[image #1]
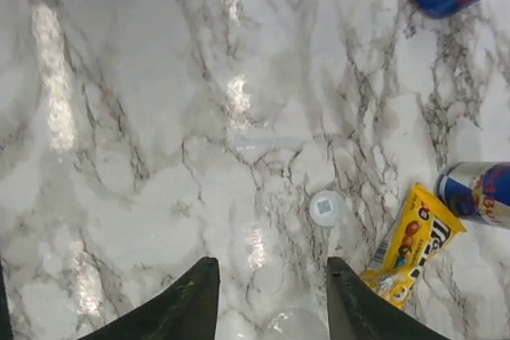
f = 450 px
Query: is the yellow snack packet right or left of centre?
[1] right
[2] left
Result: 1
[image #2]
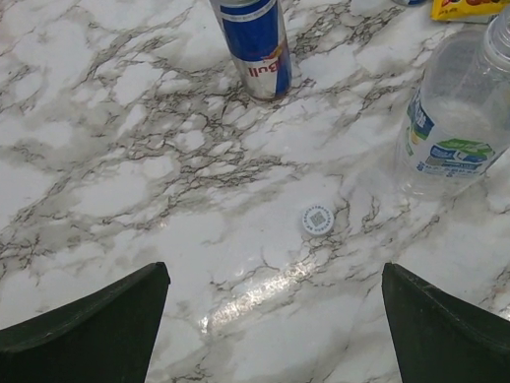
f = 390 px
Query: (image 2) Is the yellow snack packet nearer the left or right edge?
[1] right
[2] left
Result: 1
